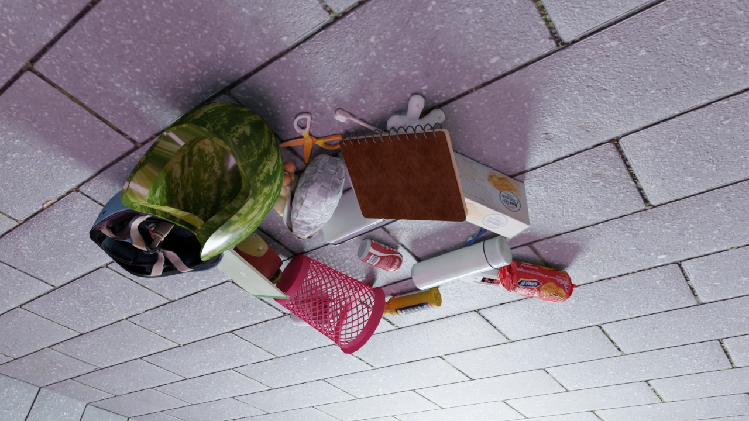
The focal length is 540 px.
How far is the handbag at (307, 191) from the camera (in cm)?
101.3
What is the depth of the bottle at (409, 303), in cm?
139.8
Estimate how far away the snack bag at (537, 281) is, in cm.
123.7
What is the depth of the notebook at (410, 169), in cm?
91.9
